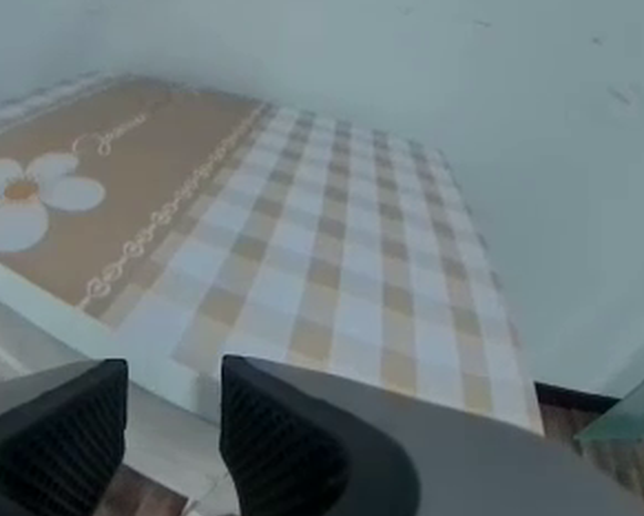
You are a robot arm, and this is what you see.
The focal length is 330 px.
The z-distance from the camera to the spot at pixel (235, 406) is 10.2cm.
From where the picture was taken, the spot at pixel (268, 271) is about 29.0cm away.
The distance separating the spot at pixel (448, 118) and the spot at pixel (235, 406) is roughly 74.0cm.
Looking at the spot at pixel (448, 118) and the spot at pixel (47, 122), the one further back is the spot at pixel (448, 118).
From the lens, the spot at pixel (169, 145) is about 39.5cm away.
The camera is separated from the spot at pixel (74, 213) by 24.9cm.
